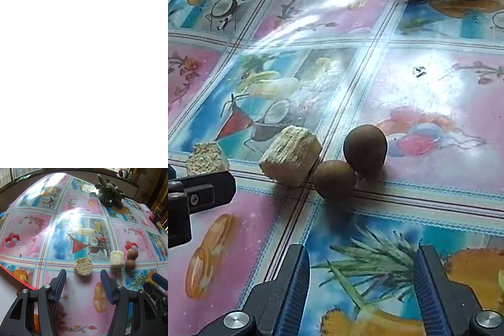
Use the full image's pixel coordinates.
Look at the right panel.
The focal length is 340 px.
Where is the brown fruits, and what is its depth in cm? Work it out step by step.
Pixel: (336, 180)
Edge pixels: (313, 182), (356, 178)
Size in pixels = sqrt((356 - 313)^2 + (182 - 178)^2) = 43 px
Physical size: about 2.2 cm
Distance = focal length * physical size / size in pixels = 340 * 2.2 / 43 = 17.4 cm
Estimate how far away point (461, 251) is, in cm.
14.9
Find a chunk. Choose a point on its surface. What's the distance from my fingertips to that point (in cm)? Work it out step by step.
Where the fingertips would meet: at (359, 264), depth: about 12.9 cm
Chunk: at (291, 155), depth: about 17.5 cm
Ahead = object depth - fingertip depth = 17.5 - 12.9 = 4.6 cm
Right of the fingertips: about -3.5 cm
Down from the fingertips: about -4.5 cm
Total distance = sqrt(ahead^2 + right^2 + down^2) = sqrt(4.6^2 + (-3.5)^2 + (-4.5)^2) = 7.3 cm
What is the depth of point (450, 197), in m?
0.17
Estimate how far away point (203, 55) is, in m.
0.31
